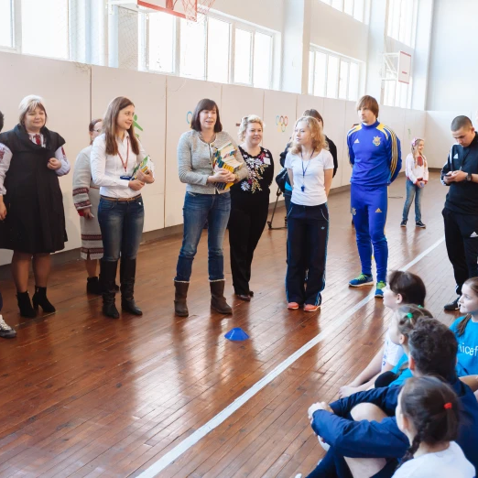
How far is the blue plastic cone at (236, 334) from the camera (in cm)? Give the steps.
Edge pixels: (224, 336), (249, 336)
True size: about 17.8 cm
Size in pixels = 249 - 224 = 25 px
Focal length: about 630 px
Distance = focal length * true size / size in pixels = 630 * 17.8 / 25 = 448.6 cm
